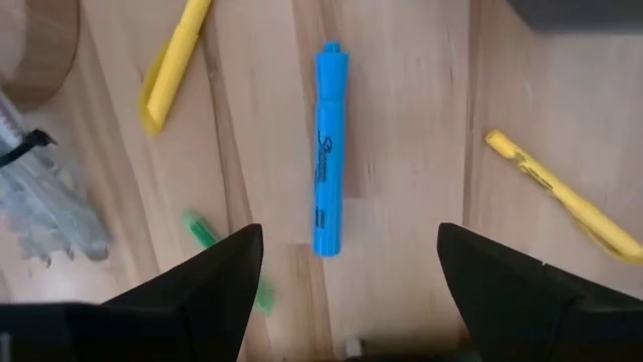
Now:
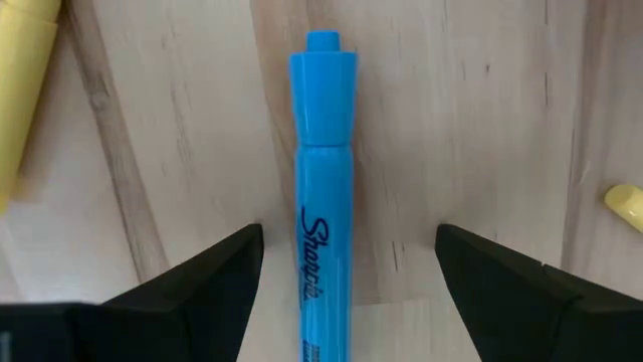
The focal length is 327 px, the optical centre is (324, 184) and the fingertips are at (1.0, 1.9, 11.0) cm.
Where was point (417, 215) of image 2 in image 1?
[380, 145]
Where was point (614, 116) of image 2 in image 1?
[488, 92]
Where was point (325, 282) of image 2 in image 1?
[329, 174]
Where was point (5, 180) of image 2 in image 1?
[160, 120]
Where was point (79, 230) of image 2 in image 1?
[193, 149]
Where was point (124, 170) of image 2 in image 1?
[222, 113]
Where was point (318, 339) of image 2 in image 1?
[324, 207]
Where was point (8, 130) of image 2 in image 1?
[169, 91]
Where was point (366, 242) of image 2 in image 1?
[352, 160]
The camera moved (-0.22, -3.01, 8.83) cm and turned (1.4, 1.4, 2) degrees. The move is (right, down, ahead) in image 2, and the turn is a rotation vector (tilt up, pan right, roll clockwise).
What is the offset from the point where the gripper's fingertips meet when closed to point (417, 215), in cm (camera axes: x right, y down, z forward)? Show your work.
Same point in image 1: (380, 145)
Lens distortion: small
Corrected for the turn = (380, 145) rotated by (-1.4, -1.4, -2) degrees = (370, 151)
Shift in y = 151 - 215 = -64 px
Pixels from centre = 151 - 184 = -33 px
Depth = (focal length * move down - pixels from centre * move ahead) / shift = (327 * (-3.01) - (-33) * 8.83) / (-64) = (-984.27 - (-291.39)) / (-64) = -692.88 / (-64) = 10.8 cm
Right of the camera = (x - centre x) * depth / focal length = (417 - 324) * 10.8 / 327 = 3.1 cm
Down from the camera = (y - centre y) * depth / focal length = (215 - 184) * 10.8 / 327 = 1.0 cm
From the fingertips = (right, down, depth) - fingertips = (3.1, 1.0, 10.8) - (1.0, 1.9, 11.0) = (2.1, -0.9, -0.2) cm
Between the fingers? maybe
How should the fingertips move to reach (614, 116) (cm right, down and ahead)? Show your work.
Same point in image 1: (488, 92)
Lens distortion: small
Corrected for the turn = (488, 92) rotated by (-1.4, -1.4, -2) degrees = (474, 96)
Shift in x = 474 - 614 = -140 px
Pixels from centre = 474 - 324 = 150 px
Depth = (focal length * move right - pixels from centre * move ahead) / shift = (327 * (-0.22) - 150 * 8.83) / (-140) = (-71.94 - 1324.5) / (-140) = -1396.44 / (-140) = 10.0 cm
Right of the camera = (x - centre x) * depth / focal length = (614 - 324) * 10.0 / 327 = 8.9 cm
Down from the camera = (y - centre y) * depth / focal length = (116 - 184) * 10.0 / 327 = -2.1 cm
From the fingertips = (right, down, depth) - fingertips = (8.9, -2.1, 10.0) - (1.0, 1.9, 11.0) = (7.9, -4.0, -1.0) cm
Between the fingers? no
